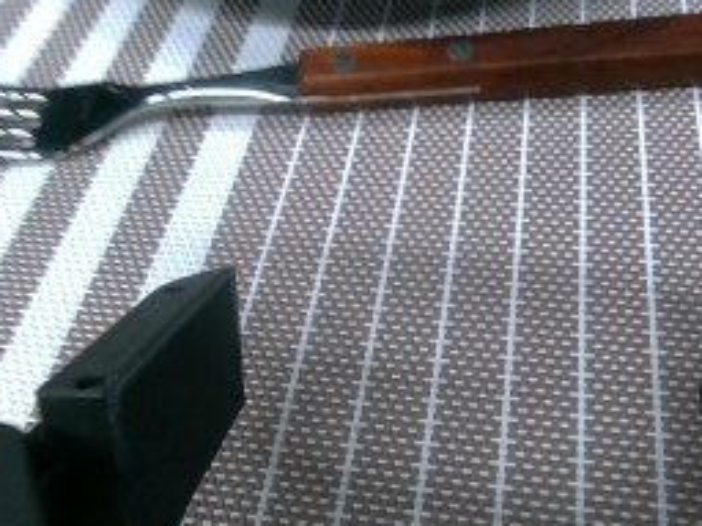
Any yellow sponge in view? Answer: no
